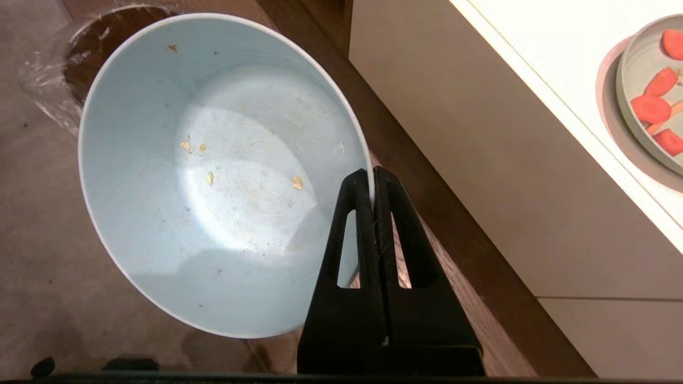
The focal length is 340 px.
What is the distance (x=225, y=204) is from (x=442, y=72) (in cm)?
38.8

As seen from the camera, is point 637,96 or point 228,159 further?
point 637,96

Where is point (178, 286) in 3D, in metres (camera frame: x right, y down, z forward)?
(-0.080, 0.046, 0.166)

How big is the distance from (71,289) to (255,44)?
0.763 m

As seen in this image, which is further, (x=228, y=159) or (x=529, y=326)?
(x=529, y=326)

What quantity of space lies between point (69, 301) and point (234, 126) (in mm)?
713

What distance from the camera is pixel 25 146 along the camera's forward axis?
747mm

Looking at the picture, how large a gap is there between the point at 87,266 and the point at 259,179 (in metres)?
0.693

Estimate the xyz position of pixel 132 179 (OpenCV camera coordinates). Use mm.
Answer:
(-105, -7, 170)

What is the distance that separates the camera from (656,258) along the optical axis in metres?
0.342

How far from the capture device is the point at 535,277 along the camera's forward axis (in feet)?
1.837

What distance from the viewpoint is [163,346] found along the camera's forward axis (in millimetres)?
644

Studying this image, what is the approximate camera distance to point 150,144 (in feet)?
0.575

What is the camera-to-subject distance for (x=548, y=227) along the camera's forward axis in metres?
0.459

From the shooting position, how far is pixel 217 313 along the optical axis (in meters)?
0.164

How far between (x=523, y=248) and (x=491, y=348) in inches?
10.00

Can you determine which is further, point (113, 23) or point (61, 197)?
point (61, 197)

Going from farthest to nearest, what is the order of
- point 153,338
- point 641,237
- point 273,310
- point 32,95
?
1. point 153,338
2. point 32,95
3. point 641,237
4. point 273,310

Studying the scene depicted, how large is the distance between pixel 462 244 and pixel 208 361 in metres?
0.556

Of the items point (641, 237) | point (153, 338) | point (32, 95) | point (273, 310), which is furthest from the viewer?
point (153, 338)

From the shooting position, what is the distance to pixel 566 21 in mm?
385

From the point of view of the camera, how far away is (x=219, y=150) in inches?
7.44

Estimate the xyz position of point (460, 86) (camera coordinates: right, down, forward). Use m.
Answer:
(0.159, -0.143, 0.456)
